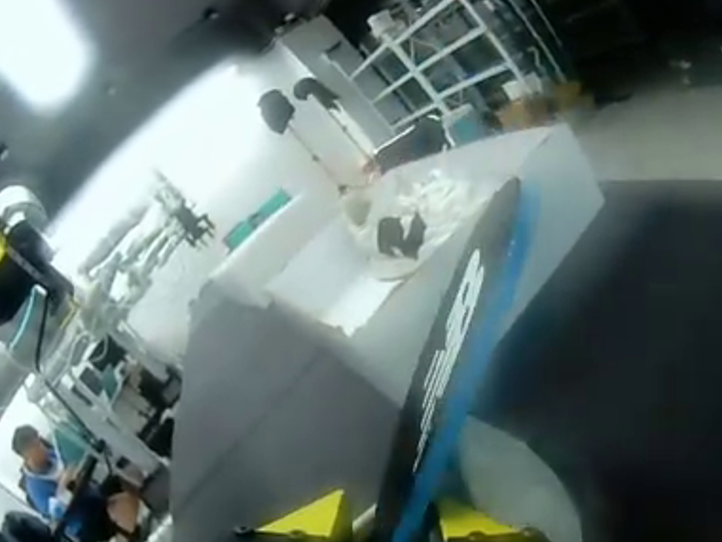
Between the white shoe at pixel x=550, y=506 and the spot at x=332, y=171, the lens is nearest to the white shoe at pixel x=550, y=506.
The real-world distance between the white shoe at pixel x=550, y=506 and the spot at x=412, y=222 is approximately 37.3 cm.
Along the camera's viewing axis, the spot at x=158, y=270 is 388.4 cm out.
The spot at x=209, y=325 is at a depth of 144.5 cm.
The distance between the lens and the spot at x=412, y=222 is 45.6 cm.
